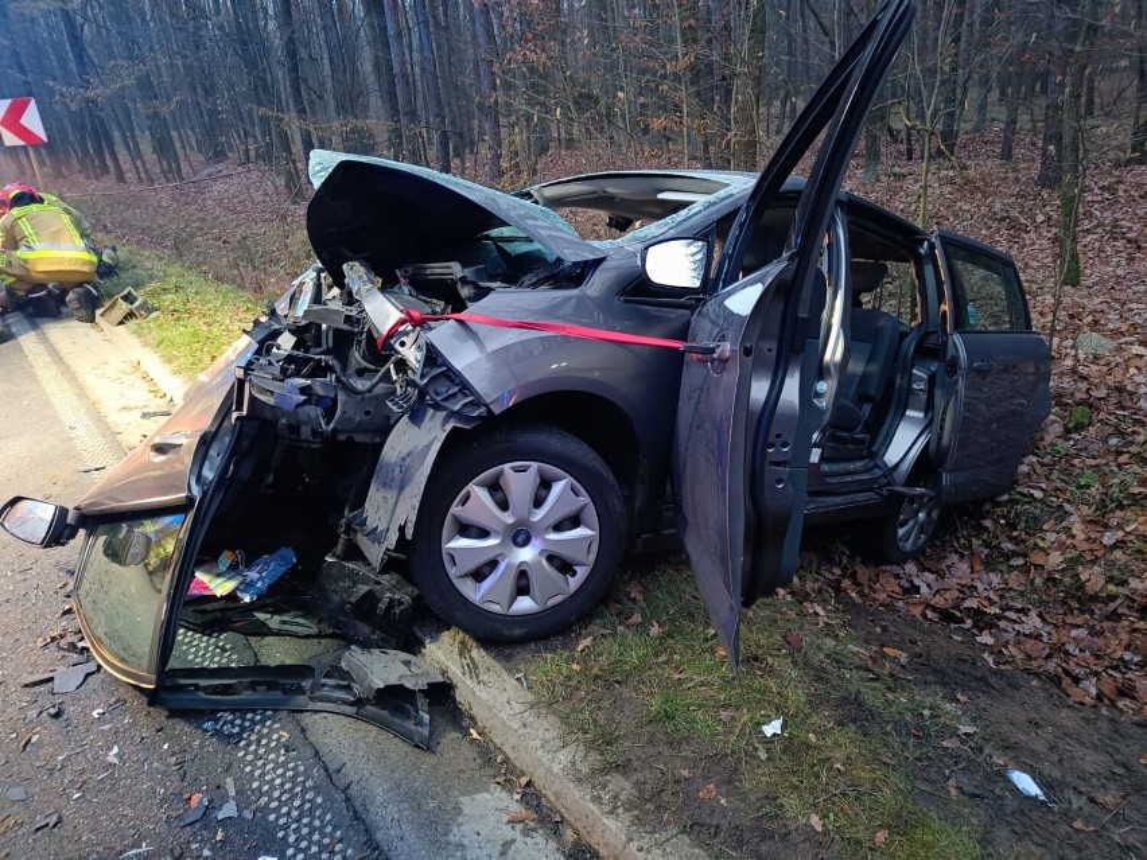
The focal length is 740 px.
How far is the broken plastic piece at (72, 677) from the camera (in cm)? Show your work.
Edge pixels: (53, 681), (97, 670)
Real size ~ 18.5 cm
Apparent size = sqrt((97 - 53)**2 + (681 - 670)**2) = 45 px
Depth = focal length * real size / apparent size = 740 * 18.5 / 45 = 304.2 cm
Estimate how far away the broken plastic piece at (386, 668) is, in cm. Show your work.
Edge pixels: (340, 666), (442, 676)
Real size ~ 39.4 cm
Apparent size = sqrt((442 - 340)**2 + (676 - 666)**2) = 102 px
Depth = focal length * real size / apparent size = 740 * 39.4 / 102 = 285.8 cm
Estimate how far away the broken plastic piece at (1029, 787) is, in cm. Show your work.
Edge pixels: (1010, 769), (1043, 802)
Real size ~ 15.7 cm
Apparent size = sqrt((1043 - 1010)**2 + (802 - 769)**2) = 47 px
Depth = focal length * real size / apparent size = 740 * 15.7 / 47 = 247.2 cm
